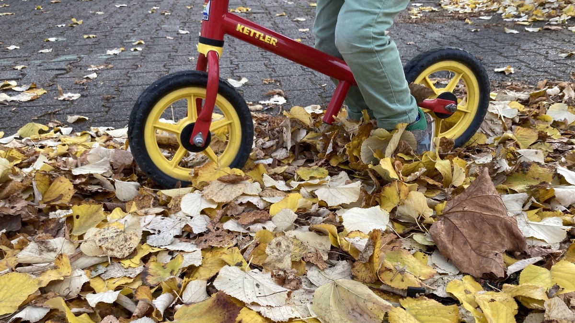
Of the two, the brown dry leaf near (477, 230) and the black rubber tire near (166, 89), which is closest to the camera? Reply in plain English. Between the black rubber tire near (166, 89) and the brown dry leaf near (477, 230), the nearer to the camera turns out to be the brown dry leaf.
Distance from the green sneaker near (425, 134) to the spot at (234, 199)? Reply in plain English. Taking depth into account, the spot at (234, 199) and the green sneaker near (425, 134) are 52.7 centimeters apart.
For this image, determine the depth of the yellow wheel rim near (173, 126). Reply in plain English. The yellow wheel rim near (173, 126) sits 146.3 centimeters from the camera.
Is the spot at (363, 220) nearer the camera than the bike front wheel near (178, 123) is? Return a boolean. True
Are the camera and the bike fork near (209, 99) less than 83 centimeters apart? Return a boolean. False
